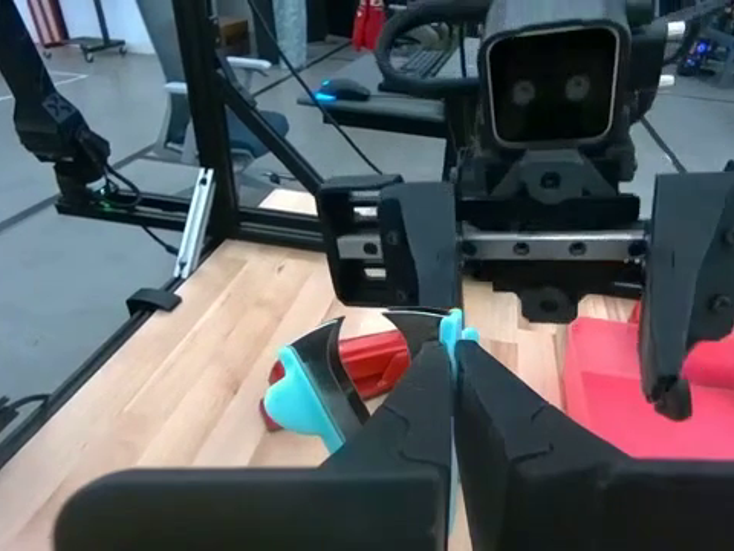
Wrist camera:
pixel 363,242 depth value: 20.3 cm
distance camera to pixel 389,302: 21.8 cm
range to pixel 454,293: 15.9 cm
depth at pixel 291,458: 43.8 cm
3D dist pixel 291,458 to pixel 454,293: 33.2 cm
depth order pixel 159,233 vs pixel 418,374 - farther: pixel 159,233
